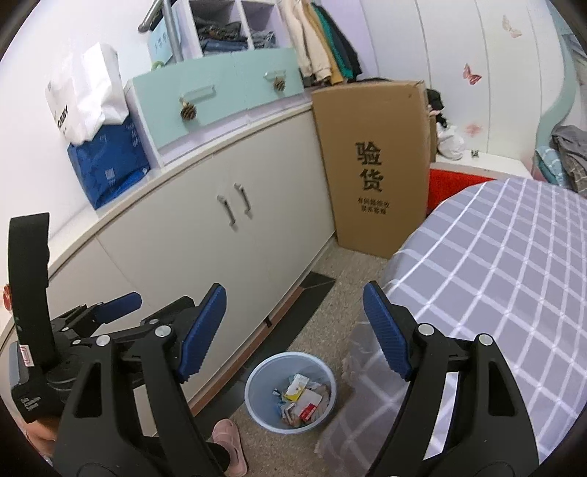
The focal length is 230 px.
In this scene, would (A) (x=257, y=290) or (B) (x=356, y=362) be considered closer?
(B) (x=356, y=362)

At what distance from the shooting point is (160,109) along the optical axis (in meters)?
0.499

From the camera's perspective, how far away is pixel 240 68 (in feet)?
2.145

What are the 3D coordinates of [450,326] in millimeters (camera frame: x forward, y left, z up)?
(128, -117, -75)

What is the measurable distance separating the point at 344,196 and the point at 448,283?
0.910 metres

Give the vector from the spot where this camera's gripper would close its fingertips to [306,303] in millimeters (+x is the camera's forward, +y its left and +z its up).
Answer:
(883, -53, -324)

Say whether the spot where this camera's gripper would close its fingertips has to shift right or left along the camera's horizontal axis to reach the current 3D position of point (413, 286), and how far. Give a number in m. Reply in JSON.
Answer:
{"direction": "right", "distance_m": 0.100}

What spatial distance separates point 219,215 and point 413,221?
0.791m

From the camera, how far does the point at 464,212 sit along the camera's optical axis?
0.222 meters

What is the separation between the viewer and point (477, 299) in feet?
0.442

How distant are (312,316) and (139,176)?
2.853ft

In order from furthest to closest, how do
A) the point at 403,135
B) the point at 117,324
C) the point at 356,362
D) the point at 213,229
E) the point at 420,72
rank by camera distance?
the point at 420,72 > the point at 403,135 > the point at 213,229 > the point at 117,324 > the point at 356,362

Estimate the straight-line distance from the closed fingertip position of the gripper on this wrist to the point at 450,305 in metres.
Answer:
0.127

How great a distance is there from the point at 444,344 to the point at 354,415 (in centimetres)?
9.4

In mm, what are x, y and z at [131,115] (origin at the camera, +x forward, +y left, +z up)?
(482, 490, 331)

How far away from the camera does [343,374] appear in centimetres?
53.2

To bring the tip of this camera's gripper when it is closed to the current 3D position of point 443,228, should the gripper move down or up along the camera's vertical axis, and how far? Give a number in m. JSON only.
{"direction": "up", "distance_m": 0.035}

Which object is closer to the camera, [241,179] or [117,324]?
[117,324]

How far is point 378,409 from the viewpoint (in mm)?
100

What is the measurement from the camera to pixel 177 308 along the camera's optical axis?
0.146 meters

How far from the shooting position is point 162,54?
576 mm

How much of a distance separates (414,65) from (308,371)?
1629 mm

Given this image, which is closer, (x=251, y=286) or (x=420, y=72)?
(x=251, y=286)

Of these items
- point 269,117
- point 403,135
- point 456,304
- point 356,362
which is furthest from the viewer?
point 269,117

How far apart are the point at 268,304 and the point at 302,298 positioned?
0.195 metres

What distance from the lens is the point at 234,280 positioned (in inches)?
28.93

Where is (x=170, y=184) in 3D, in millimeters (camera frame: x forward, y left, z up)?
(495, 309, 106)
